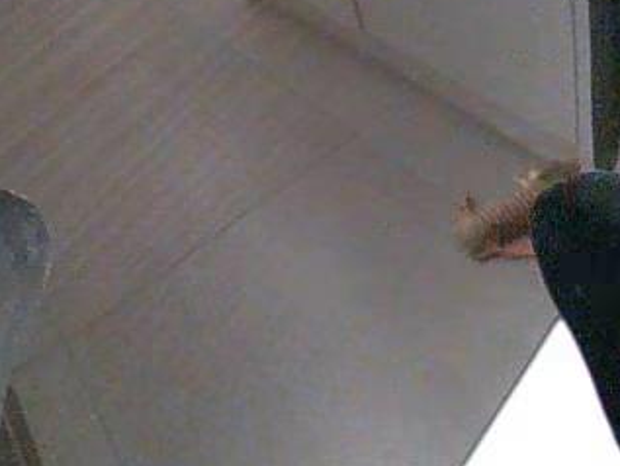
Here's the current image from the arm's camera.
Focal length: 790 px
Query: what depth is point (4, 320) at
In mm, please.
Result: ~83 mm
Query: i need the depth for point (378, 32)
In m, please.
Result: ~0.957 m
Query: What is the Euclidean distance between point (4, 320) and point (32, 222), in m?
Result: ~0.017 m
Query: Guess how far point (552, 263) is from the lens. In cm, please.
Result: ~10.1 cm
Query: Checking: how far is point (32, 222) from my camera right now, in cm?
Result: ~9.6 cm
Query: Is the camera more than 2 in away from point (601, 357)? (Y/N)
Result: Y
